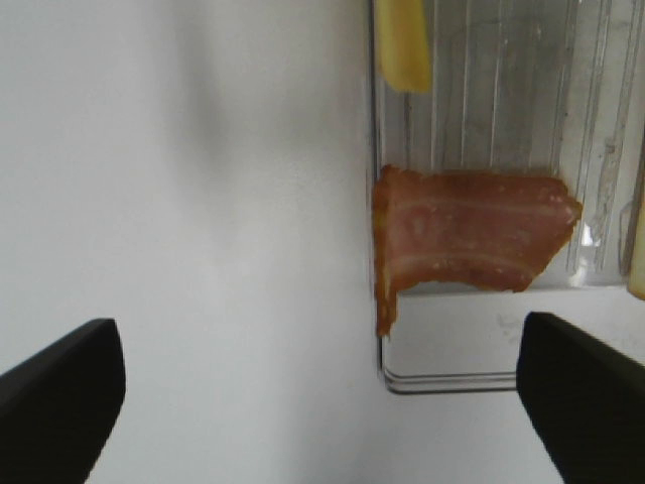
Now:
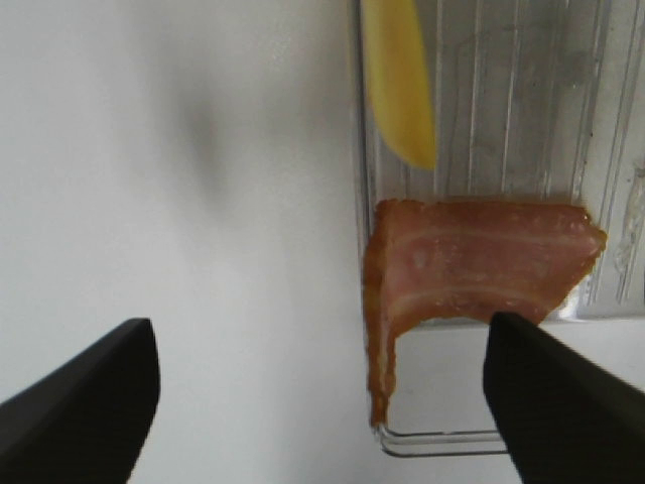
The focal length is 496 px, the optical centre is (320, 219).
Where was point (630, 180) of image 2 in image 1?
[601, 156]
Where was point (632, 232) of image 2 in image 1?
[604, 203]
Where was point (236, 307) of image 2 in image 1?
[251, 274]
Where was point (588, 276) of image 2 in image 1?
[567, 245]
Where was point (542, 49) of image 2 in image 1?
[523, 40]
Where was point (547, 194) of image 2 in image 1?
[530, 168]
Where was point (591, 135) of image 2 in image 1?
[566, 115]
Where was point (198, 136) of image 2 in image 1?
[223, 114]
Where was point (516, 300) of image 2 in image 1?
[504, 267]
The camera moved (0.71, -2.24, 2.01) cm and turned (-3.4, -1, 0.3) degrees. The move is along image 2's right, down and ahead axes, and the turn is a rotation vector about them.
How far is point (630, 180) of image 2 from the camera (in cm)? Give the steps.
In image 1: (601, 156)
Lens distortion: small
Without the rotation = (601, 156) rotated by (3.4, 1, -0.3) degrees = (615, 123)
Parallax in y = 123 - 180 = -57 px
Pixels from centre = 123 - 219 = -96 px
Depth = (focal length * move down - pixels from centre * move ahead) / parallax = (496 * (-2.24) - (-96) * 2.01) / (-57) = (-1111.04 - (-192.96)) / (-57) = -918.08 / (-57) = 16.1 cm
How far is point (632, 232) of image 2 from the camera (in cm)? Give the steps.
In image 1: (604, 203)
Lens distortion: small
Without the rotation = (604, 203) rotated by (3.4, 1, -0.3) degrees = (617, 172)
Parallax in y = 172 - 232 = -60 px
Pixels from centre = 172 - 219 = -47 px
Depth = (focal length * move down - pixels from centre * move ahead) / parallax = (496 * (-2.24) - (-47) * 2.01) / (-60) = (-1111.04 - (-94.47)) / (-60) = -1016.57 / (-60) = 16.9 cm
